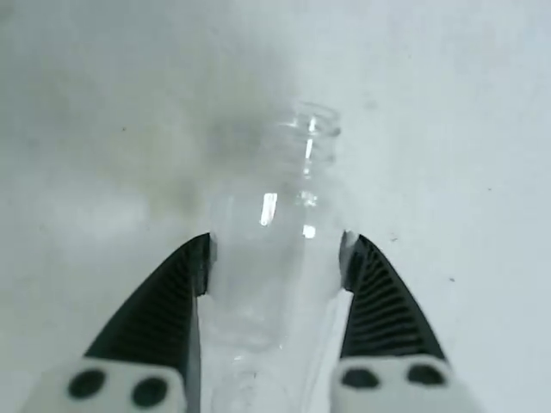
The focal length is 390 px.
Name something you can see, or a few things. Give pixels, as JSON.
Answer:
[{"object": "uncapped bottle", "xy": [284, 224]}]

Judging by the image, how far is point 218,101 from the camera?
0.12 m

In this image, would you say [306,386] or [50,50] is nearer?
[50,50]

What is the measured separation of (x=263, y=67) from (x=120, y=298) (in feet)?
0.32

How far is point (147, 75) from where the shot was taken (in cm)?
11.9

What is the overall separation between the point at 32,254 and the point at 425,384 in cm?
13.3

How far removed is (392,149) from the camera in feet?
0.43

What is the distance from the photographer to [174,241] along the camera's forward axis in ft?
0.46

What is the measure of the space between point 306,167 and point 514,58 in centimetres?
7.6

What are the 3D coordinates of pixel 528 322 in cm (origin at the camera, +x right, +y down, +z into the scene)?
(10.3, 4.8, 16.3)

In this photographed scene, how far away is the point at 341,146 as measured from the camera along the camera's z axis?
0.13m

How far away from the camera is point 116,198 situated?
13.2cm

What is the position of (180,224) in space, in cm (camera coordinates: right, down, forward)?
(-3.6, 0.6, 13.7)

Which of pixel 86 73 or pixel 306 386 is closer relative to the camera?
pixel 86 73

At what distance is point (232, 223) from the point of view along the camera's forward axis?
13.4 centimetres

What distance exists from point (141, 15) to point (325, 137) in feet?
0.22

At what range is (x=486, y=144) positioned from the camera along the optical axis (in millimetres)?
134
